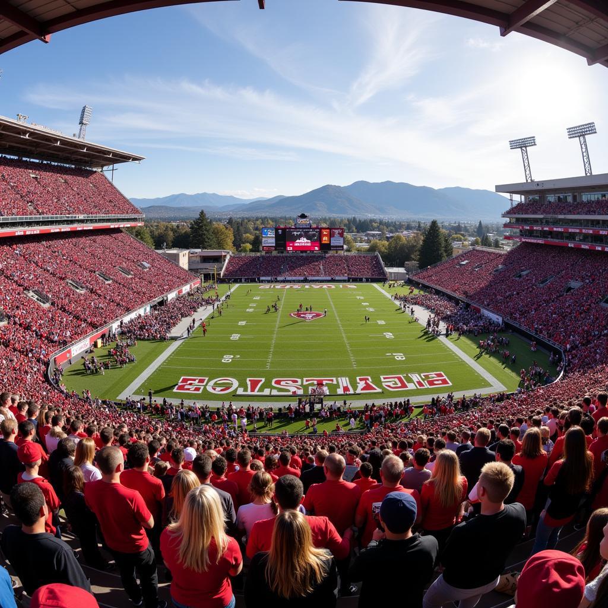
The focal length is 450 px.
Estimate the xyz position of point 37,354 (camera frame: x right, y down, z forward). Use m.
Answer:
(-14.64, 2.79, 24.67)

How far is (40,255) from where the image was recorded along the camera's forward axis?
3672 centimetres

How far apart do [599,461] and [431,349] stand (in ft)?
91.1

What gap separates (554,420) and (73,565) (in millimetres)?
8812

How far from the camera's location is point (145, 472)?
513 centimetres

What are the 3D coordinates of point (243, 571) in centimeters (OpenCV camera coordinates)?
(-74, 328, 550)

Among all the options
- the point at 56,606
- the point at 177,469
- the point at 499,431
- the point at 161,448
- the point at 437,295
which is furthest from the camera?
the point at 437,295

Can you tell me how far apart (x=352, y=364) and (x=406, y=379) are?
4.03 meters

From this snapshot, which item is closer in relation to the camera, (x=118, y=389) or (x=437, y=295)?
(x=118, y=389)

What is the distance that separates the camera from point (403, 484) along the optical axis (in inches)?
222

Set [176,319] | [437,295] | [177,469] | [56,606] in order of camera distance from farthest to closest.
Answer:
1. [437,295]
2. [176,319]
3. [177,469]
4. [56,606]

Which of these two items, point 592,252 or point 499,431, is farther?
point 592,252

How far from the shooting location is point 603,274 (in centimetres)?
3594

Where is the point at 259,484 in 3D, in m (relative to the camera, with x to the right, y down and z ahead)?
(-0.44, 1.81, 4.50)

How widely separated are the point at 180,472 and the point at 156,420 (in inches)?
640

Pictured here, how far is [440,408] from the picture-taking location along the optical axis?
2158cm

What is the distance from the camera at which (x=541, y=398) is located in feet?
57.3

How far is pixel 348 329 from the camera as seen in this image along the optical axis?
126 feet

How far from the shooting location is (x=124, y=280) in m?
43.2

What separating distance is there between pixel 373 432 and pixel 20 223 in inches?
1292

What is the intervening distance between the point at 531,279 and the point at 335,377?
2678 cm

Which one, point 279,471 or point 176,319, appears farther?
point 176,319

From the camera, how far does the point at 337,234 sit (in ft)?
231
